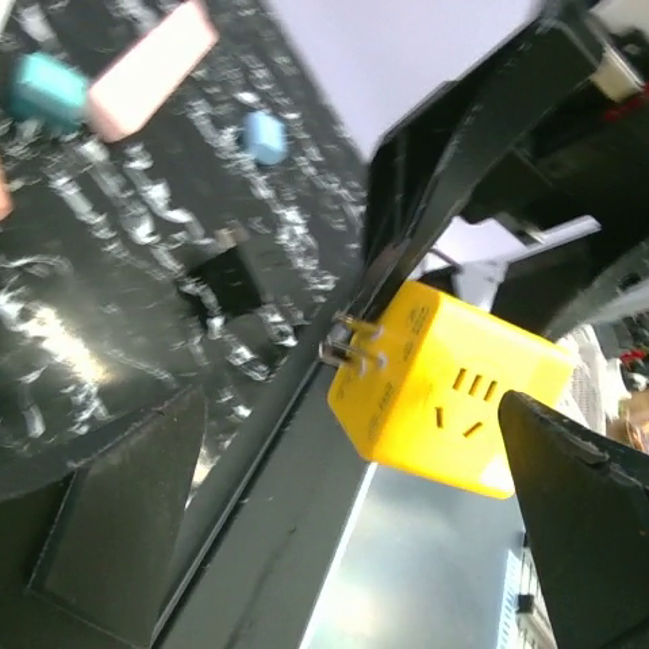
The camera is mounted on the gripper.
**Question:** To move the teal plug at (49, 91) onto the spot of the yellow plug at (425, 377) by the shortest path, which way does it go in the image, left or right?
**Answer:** right

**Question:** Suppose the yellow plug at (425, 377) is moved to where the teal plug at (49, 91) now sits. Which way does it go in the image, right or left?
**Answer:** left

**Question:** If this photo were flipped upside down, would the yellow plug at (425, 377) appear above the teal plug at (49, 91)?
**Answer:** yes

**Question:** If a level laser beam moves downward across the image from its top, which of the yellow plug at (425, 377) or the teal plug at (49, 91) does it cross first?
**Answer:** the teal plug

